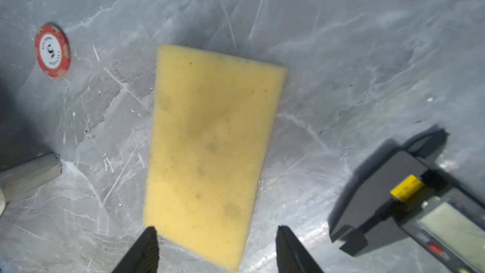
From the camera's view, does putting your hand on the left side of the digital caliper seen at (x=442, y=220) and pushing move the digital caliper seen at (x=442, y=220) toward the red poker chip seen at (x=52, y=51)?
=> no
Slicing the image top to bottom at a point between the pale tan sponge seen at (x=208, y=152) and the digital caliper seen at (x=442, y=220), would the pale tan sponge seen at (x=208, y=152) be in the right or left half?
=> left
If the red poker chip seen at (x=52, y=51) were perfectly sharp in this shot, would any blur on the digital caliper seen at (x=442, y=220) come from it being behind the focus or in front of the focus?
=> in front of the focus
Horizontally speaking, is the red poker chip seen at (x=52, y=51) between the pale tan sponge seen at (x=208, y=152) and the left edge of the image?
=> yes
